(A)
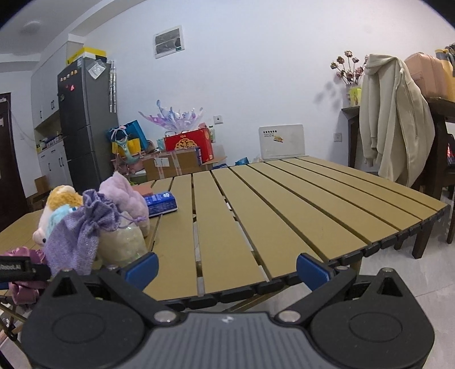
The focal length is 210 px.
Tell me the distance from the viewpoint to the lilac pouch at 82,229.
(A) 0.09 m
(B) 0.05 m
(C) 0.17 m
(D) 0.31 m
(C)
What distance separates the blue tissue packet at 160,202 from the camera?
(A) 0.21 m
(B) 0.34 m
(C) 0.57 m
(B)
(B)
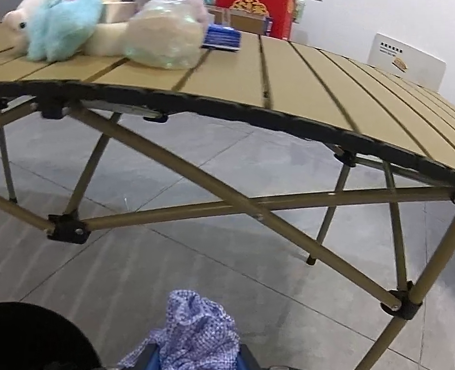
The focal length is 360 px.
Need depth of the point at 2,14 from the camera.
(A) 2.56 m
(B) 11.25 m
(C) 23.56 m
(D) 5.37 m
(A)
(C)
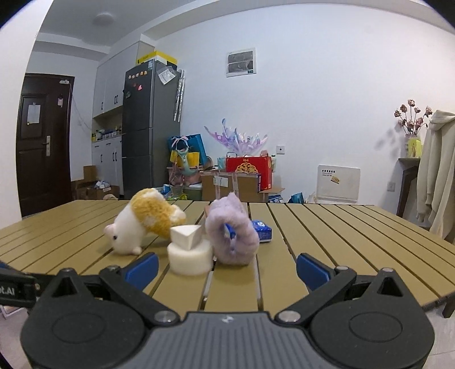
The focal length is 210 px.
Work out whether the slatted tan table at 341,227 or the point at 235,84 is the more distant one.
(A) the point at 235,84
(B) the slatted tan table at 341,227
(A)
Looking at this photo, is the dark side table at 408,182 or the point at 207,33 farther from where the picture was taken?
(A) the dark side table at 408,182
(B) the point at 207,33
(B)
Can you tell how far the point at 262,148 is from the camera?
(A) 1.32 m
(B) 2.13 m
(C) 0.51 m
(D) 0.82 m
(B)
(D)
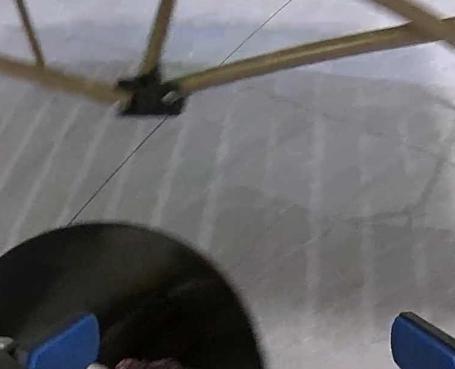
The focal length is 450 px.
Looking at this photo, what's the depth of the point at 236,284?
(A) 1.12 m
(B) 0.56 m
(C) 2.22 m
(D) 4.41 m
(B)
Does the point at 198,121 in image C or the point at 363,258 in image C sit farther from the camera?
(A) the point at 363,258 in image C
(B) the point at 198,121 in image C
(B)
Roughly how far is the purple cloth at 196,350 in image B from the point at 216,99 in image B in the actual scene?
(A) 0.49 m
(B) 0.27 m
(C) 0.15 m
(C)
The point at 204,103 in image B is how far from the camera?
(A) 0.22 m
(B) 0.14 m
(A)
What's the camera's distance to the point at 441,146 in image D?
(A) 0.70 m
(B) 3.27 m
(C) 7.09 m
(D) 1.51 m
(A)
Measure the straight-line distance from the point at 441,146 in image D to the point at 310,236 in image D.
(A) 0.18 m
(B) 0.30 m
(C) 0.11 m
(B)
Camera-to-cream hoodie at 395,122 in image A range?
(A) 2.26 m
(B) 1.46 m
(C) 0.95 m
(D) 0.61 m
(D)
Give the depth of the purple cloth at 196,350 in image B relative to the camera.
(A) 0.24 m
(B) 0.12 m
(B)
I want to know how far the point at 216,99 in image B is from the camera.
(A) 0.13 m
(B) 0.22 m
(B)
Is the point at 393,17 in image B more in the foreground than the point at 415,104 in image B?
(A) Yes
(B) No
(B)
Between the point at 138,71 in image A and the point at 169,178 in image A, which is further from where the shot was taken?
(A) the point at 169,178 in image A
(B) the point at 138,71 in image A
(B)
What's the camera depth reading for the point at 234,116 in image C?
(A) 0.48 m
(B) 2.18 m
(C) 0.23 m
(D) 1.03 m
(B)
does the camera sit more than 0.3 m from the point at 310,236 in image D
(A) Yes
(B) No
(A)
